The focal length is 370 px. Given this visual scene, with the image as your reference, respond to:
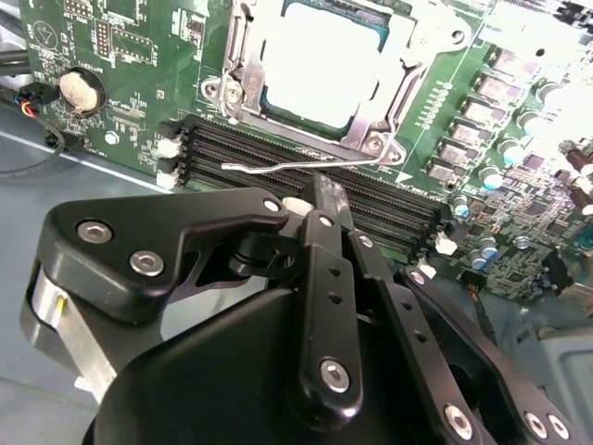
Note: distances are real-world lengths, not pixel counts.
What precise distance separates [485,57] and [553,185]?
0.239 feet

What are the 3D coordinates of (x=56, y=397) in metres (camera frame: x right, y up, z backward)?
(-0.081, -0.060, -0.123)

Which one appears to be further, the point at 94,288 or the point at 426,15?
the point at 426,15

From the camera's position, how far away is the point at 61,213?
2.90 inches

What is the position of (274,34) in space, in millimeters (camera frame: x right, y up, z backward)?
(-8, 76, -150)

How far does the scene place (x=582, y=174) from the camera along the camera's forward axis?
6.10 inches

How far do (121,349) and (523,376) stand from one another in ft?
0.320

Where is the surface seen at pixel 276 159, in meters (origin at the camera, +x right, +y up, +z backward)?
(-0.010, 0.031, -0.191)

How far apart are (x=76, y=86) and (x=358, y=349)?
0.622 feet

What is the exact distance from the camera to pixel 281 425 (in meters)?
0.060

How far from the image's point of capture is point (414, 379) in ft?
0.241

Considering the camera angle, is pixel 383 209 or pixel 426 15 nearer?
pixel 426 15

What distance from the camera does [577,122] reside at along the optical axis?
154mm

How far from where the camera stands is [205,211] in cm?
9.7

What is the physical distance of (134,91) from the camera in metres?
0.185

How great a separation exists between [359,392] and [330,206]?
8.3cm

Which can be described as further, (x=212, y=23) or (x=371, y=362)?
(x=212, y=23)

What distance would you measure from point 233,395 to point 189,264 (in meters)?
0.043

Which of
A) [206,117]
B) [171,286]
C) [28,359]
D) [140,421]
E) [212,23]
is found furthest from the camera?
[206,117]

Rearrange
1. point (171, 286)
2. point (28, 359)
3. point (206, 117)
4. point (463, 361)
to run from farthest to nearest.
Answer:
point (206, 117), point (28, 359), point (463, 361), point (171, 286)

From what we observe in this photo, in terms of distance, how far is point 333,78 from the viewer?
15.5 centimetres

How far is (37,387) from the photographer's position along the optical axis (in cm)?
12.4

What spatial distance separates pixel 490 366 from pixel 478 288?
13.3 centimetres
